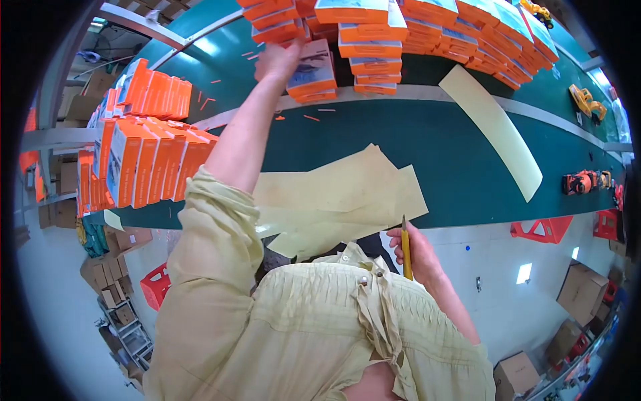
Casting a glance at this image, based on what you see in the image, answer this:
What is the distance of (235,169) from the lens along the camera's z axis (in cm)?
21.6

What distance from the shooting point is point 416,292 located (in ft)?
0.709

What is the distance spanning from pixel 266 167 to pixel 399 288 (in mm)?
406

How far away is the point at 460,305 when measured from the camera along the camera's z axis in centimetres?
28.7

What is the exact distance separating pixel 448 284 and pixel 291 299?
278 mm

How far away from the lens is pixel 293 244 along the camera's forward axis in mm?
520

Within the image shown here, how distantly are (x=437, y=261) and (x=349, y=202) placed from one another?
227 millimetres

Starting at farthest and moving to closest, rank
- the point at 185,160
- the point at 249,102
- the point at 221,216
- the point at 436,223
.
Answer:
1. the point at 436,223
2. the point at 185,160
3. the point at 249,102
4. the point at 221,216

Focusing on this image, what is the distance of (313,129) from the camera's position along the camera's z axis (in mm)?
443

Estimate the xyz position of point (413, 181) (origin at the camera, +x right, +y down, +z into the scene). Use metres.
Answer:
(0.190, -0.063, 0.424)

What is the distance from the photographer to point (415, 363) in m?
0.138

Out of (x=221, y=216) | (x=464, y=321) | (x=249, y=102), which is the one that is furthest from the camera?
(x=464, y=321)

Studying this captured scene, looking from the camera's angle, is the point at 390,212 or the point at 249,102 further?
the point at 390,212

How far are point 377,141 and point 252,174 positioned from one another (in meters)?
0.291

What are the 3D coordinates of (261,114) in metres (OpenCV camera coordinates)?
(-0.089, -0.130, 0.244)

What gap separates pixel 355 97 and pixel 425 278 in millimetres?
401

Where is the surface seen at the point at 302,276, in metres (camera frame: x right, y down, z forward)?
(-0.030, 0.078, 0.231)

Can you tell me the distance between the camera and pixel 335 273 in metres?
0.231

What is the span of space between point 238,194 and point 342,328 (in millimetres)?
180

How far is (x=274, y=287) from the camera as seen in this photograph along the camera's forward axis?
7.81 inches

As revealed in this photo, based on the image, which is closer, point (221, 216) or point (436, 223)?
point (221, 216)

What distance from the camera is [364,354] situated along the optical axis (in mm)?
155
